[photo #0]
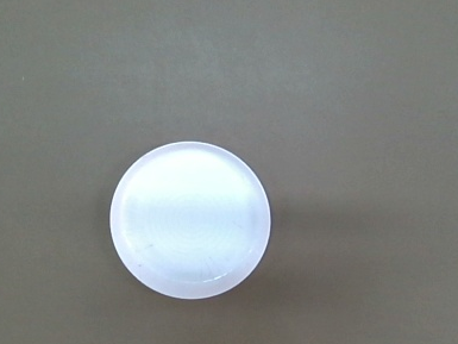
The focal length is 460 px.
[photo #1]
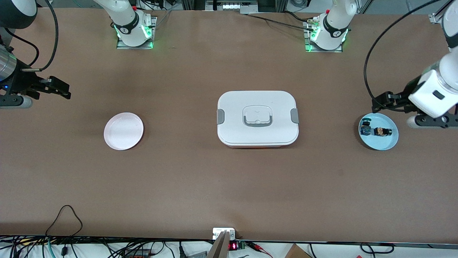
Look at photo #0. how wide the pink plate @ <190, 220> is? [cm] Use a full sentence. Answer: Measured across, the pink plate @ <190, 220> comes to 18.7 cm.
